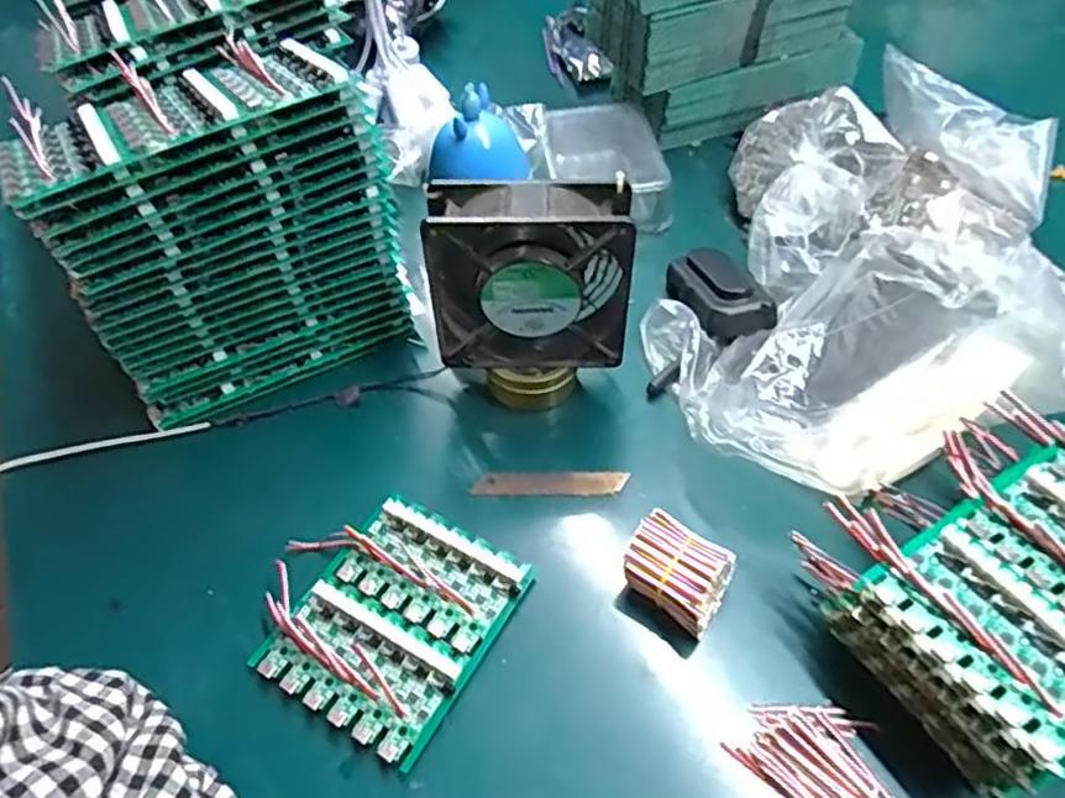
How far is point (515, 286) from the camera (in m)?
0.45
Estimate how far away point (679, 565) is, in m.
0.40
